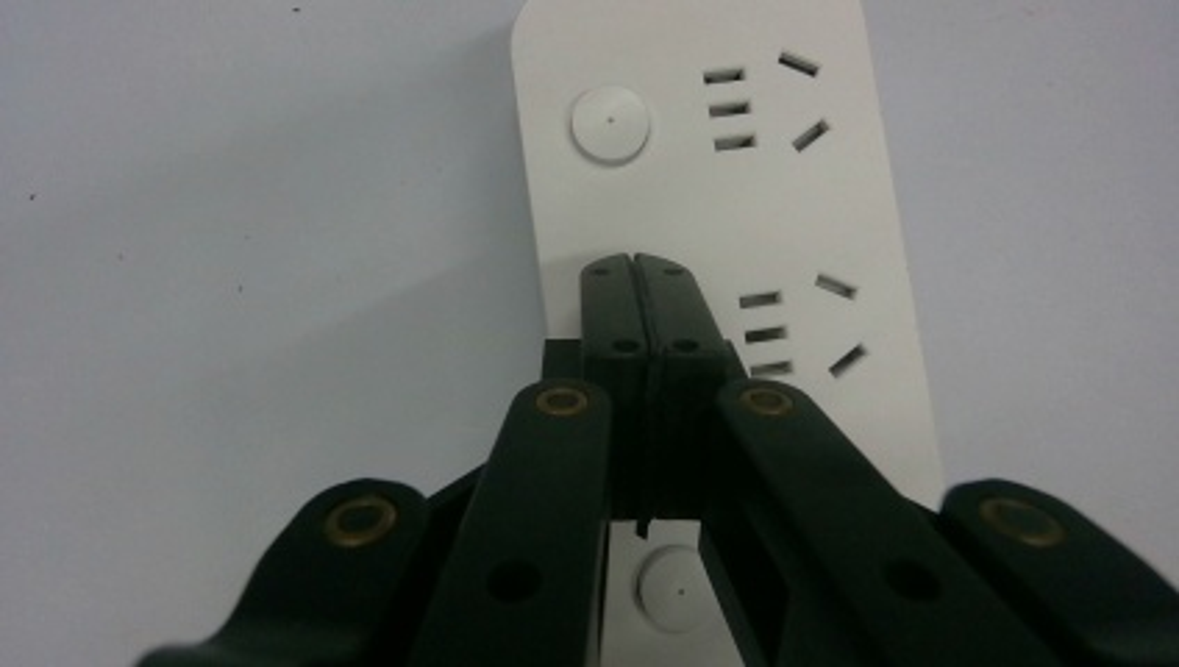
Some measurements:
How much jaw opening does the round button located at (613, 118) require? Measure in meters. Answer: 0.014
